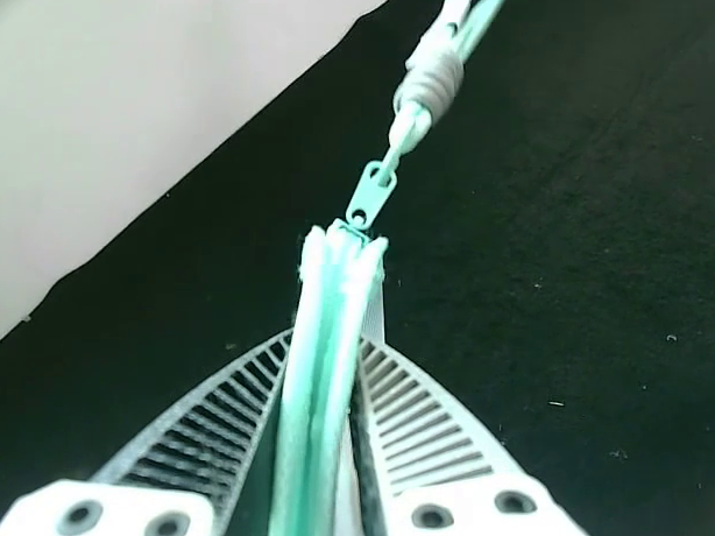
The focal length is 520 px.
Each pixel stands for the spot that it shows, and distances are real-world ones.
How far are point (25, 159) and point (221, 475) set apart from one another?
14.47 inches

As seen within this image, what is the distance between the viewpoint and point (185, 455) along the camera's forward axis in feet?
0.303

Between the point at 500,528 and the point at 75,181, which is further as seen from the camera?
the point at 75,181

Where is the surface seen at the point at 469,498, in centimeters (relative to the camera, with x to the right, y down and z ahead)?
(1.6, 3.3, 7.7)

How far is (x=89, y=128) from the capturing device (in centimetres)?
38.1

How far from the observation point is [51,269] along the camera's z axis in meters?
0.430

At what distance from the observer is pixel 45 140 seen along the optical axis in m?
0.371

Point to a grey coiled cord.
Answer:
[434,78]

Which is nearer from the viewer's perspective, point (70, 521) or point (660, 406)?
point (70, 521)

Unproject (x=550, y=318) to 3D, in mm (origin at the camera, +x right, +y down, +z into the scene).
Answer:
(130, 34, 355)

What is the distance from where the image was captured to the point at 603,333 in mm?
342

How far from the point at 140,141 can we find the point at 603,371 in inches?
14.52

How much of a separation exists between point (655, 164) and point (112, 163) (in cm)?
39.5

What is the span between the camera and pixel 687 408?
0.303 meters

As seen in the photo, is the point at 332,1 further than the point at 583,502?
Yes

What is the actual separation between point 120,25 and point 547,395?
37.2 cm

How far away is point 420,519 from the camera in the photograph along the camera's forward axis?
0.249ft

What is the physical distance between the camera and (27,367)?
0.457 metres

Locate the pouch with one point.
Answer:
(332, 301)
